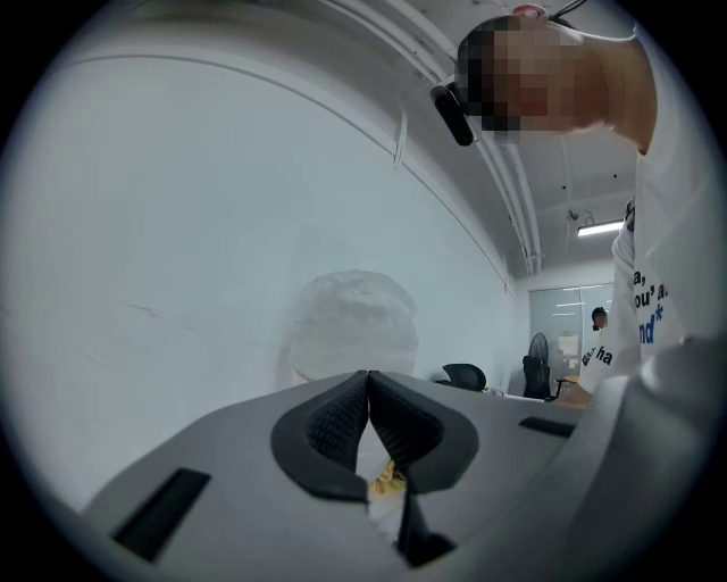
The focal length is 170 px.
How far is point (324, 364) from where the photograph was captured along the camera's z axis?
0.252m

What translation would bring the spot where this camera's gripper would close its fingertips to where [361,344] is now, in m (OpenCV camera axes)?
(-0.015, 0.035, 0.150)

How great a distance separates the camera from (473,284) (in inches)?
48.20

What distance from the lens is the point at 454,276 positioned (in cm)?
101.8

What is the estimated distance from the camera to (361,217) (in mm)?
589

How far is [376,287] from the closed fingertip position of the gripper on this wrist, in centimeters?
18.8

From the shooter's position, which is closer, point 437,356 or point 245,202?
point 245,202

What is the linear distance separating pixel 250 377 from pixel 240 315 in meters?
0.154

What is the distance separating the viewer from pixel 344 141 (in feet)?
1.852

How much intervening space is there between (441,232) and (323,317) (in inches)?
36.91

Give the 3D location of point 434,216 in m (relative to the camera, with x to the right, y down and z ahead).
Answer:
(0.396, -0.419, 0.916)

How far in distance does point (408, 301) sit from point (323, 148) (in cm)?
60.9

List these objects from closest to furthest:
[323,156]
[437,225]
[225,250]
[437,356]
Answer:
1. [225,250]
2. [323,156]
3. [437,356]
4. [437,225]

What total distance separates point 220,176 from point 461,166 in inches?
78.17

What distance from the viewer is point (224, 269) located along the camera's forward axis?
33.1cm

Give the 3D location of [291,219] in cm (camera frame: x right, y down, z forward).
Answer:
(-20.9, -19.1, 43.7)

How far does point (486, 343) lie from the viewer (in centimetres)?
143.2

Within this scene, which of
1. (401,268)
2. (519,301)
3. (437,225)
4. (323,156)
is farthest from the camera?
(519,301)

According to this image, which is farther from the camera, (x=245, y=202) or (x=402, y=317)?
(x=245, y=202)

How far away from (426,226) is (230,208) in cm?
84.1

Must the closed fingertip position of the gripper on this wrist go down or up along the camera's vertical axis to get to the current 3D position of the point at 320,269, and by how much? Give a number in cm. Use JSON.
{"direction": "up", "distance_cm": 10.7}

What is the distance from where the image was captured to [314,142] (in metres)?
0.484

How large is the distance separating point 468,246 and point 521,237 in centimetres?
143.9

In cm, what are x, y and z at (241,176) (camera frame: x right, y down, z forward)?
(-33.6, -30.1, 35.2)

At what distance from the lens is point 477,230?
4.683ft

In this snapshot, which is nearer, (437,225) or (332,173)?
(332,173)

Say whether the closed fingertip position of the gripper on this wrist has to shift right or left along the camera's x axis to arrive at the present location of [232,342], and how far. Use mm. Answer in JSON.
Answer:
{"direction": "left", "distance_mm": 318}
